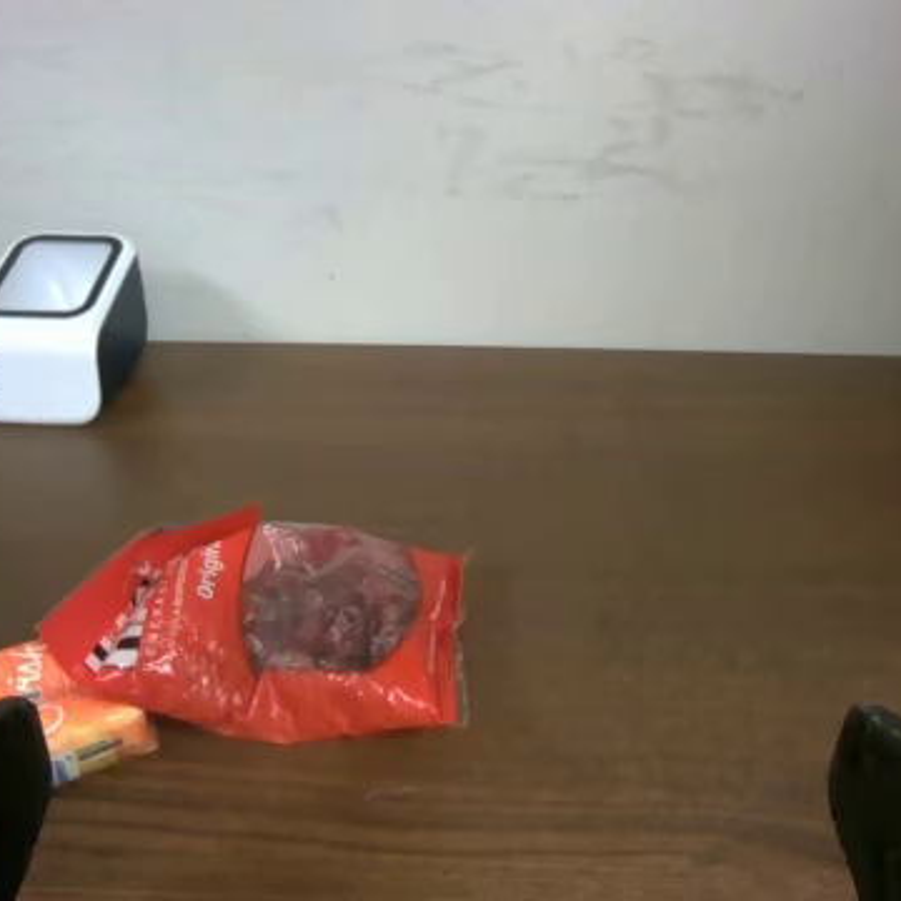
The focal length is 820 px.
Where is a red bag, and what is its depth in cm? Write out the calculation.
Location: (256, 626)
Edges: (78, 586), (457, 668)
Size in pixels = √((457 - 78)² + (668 - 586)²) = 388 px
Real size ≈ 14.3 cm
Distance = focal length × real size / size in pixels = 820 × 14.3 / 388 = 30.2 cm
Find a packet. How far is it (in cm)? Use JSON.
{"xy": [101, 734], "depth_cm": 27.9}
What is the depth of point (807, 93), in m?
0.537
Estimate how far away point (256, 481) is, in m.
0.459
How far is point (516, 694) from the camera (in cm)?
32.3
